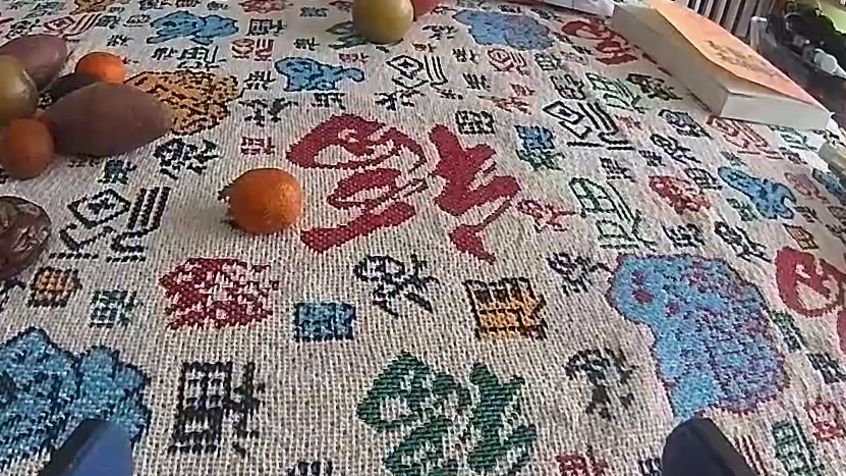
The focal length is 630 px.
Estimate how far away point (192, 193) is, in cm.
29.3
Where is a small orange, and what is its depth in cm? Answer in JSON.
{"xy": [262, 201], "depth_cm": 26.6}
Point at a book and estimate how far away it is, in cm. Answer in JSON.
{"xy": [737, 82], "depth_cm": 44.5}
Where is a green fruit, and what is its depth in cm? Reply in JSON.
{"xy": [381, 12], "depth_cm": 44.9}
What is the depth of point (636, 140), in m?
0.39
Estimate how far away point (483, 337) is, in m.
0.24
